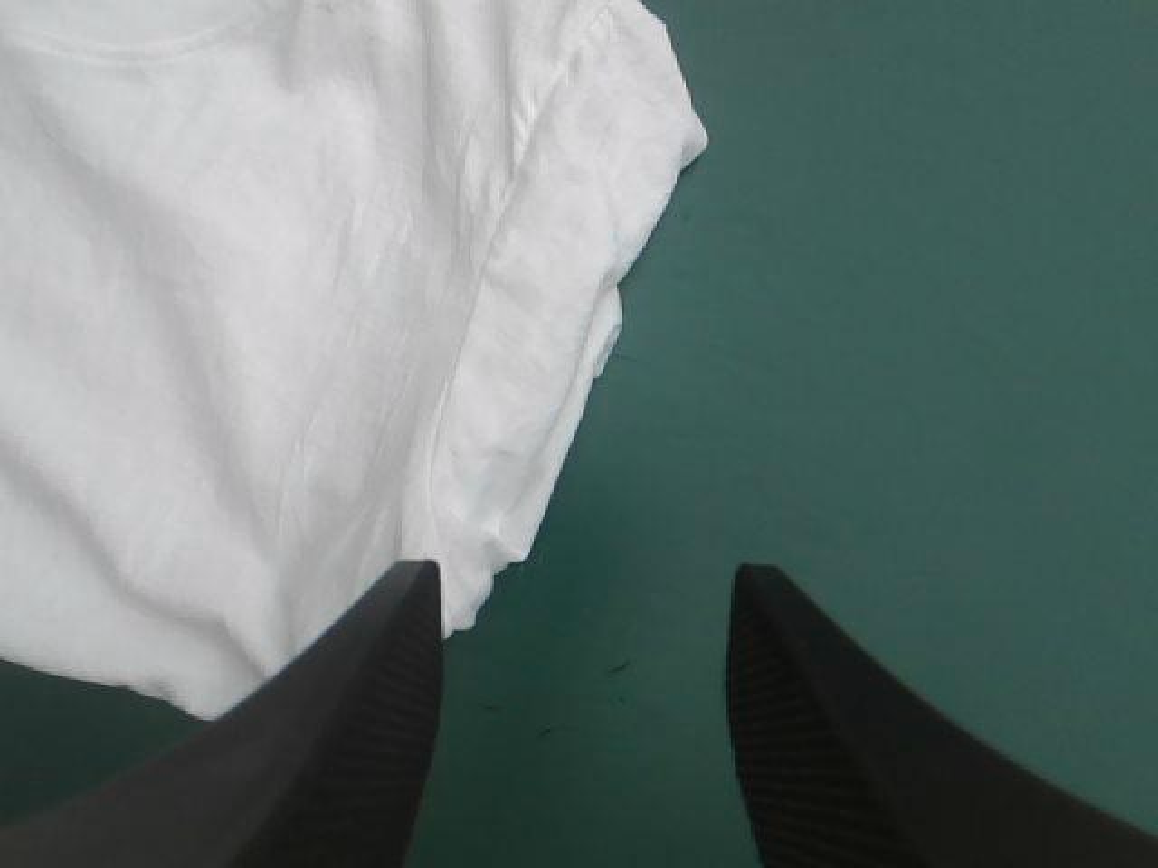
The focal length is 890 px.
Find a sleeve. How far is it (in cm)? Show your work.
Position in the image: (612, 134)
Edges: (478, 288), (609, 345)
Apparent span = √((609 - 478)² + (345 - 288)²) = 143 px
Actual span ≈ 4.7 cm
Depth = focal length · actual span / apparent span = 890 · 4.7 / 143 = 29.3 cm
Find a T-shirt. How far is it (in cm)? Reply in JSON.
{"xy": [319, 239], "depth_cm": 29.7}
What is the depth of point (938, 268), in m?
0.316
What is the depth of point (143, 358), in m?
0.292
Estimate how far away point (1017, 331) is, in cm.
31.6
